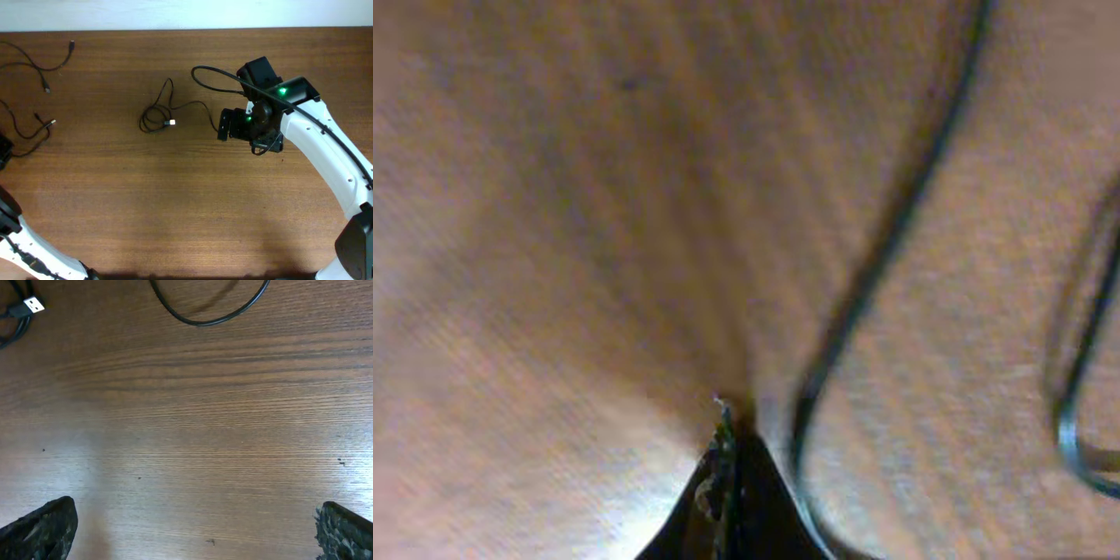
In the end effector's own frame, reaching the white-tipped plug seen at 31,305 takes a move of 0.152m left, 0.071m up and 0.173m forward.
